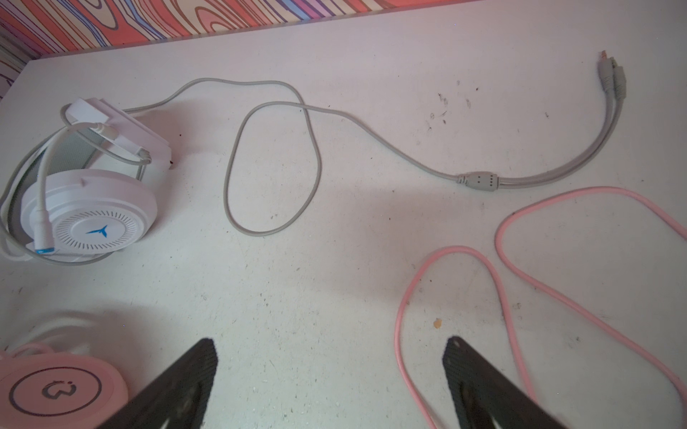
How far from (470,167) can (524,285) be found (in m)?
0.110

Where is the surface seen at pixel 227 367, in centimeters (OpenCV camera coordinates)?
(-9.4, 13.3, 22.2)

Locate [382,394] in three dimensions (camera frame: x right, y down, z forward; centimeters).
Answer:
(4.2, 13.6, 19.2)

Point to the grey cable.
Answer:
(479,180)

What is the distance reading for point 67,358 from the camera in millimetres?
230

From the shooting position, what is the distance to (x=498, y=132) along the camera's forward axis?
249 mm

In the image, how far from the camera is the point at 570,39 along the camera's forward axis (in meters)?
0.270

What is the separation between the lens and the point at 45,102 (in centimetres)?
44.3

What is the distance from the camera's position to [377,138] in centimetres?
27.0

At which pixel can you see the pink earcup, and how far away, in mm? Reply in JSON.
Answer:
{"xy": [56, 390], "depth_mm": 199}

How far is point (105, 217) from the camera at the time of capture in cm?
23.3

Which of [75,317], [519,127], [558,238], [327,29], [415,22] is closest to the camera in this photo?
[558,238]

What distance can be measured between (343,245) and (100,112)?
269mm

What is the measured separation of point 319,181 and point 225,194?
11.5 centimetres

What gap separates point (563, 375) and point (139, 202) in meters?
0.394

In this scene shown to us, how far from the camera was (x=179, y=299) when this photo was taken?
0.255 meters

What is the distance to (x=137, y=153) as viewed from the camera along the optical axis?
25.5 centimetres

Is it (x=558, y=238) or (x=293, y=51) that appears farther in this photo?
(x=293, y=51)

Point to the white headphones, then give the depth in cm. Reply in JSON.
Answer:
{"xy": [89, 215], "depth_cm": 22.3}

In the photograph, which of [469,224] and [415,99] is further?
[415,99]
